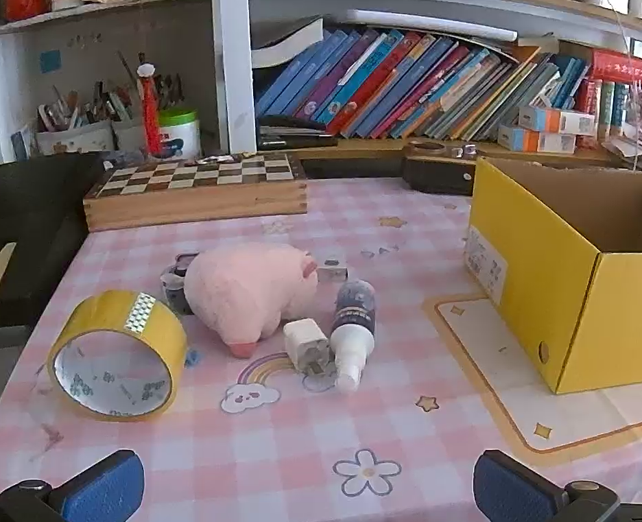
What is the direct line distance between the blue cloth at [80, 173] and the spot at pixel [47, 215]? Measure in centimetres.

I don't see the blue cloth anywhere in the frame.

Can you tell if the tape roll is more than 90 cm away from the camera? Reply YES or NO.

NO

